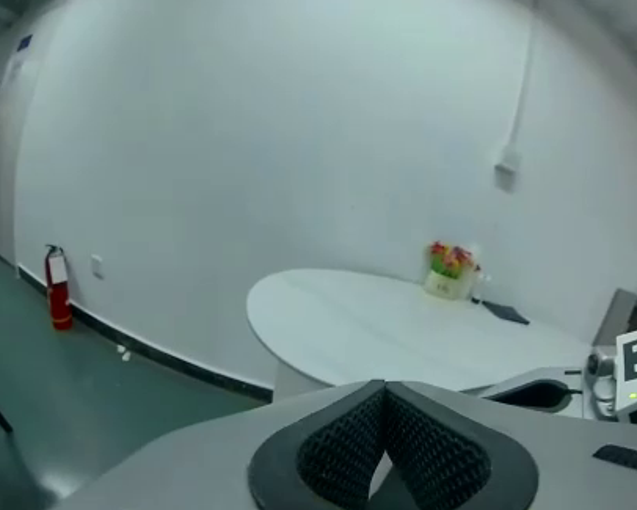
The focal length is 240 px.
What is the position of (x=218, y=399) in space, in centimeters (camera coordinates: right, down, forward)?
(-48.9, 65.0, 99.7)

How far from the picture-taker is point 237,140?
824 mm

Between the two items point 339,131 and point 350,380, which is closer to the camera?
point 350,380

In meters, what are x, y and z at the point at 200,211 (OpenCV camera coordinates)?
(-0.453, -0.166, 0.896)

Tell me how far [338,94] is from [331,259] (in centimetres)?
58.1

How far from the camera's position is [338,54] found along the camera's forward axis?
714 mm

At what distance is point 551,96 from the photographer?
1.894 feet

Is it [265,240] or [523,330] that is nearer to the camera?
[523,330]

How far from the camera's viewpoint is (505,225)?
72.0cm

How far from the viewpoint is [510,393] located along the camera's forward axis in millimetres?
152

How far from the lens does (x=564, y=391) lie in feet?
0.372

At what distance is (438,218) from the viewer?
764 mm

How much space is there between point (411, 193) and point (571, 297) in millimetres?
960

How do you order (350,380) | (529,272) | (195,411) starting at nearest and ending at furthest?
(350,380) < (529,272) < (195,411)

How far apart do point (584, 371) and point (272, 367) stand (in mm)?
1055

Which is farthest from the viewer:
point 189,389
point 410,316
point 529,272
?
point 189,389

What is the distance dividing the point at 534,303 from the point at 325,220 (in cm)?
97.1

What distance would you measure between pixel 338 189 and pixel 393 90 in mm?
404

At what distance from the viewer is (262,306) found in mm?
443

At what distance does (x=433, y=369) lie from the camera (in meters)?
0.327

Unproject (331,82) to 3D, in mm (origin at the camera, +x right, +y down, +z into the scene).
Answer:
(19, -601, 738)

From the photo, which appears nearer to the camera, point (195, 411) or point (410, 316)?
point (410, 316)

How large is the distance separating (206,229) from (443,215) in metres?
0.881
